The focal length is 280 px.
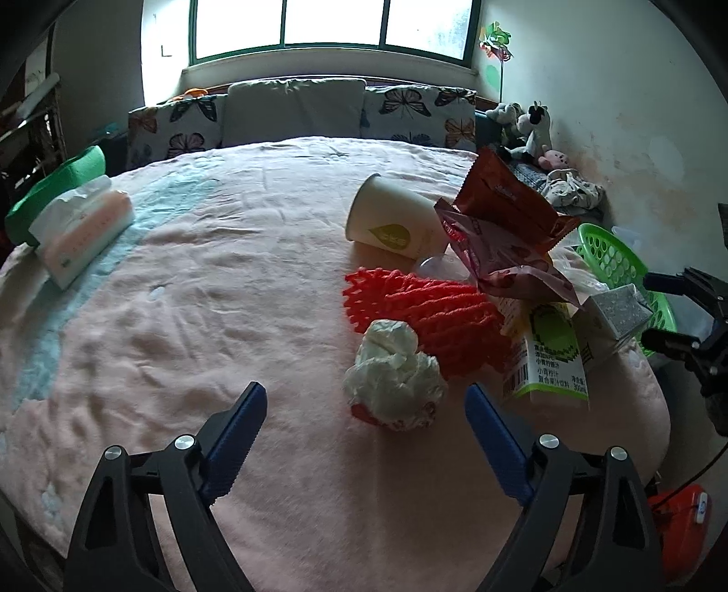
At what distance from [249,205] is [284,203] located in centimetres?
4.5

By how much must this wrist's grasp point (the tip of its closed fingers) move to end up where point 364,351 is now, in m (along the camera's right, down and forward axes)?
(0.001, -0.014, 0.008)

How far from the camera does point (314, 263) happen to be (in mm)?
241

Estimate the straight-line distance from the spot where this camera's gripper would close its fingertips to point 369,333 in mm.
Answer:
25

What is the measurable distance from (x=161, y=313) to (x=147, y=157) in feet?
3.90

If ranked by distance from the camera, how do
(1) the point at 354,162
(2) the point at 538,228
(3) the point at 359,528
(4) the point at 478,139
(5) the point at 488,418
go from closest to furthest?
1. (5) the point at 488,418
2. (3) the point at 359,528
3. (2) the point at 538,228
4. (1) the point at 354,162
5. (4) the point at 478,139

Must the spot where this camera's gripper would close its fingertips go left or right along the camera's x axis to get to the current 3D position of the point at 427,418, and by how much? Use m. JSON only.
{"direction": "right", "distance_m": 0.032}

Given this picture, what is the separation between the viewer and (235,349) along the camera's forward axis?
17.8 centimetres

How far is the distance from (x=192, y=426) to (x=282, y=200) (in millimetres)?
270

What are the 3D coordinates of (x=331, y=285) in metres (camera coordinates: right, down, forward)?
(-0.025, -0.020, 0.225)

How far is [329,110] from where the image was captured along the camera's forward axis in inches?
36.04

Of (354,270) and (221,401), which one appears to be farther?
(354,270)

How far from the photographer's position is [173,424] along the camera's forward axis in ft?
0.45

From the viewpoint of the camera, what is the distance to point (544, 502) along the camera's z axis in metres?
0.04

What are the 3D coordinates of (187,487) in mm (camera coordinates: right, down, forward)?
(-44, 44, 49)

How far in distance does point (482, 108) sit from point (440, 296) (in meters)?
1.74

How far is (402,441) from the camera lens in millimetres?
148

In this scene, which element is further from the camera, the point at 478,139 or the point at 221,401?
the point at 478,139

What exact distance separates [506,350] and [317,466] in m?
0.13

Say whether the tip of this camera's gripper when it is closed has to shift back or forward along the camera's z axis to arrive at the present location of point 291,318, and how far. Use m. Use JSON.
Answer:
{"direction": "forward", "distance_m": 0.069}

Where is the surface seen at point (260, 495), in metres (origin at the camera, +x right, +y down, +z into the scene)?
(-0.055, 0.100, 0.119)

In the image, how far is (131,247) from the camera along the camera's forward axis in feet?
0.82

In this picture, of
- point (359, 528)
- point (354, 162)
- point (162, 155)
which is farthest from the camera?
point (162, 155)

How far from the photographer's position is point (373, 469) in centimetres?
13.6

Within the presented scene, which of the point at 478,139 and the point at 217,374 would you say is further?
the point at 478,139

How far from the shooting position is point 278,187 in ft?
1.11

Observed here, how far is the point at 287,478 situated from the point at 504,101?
1.92m
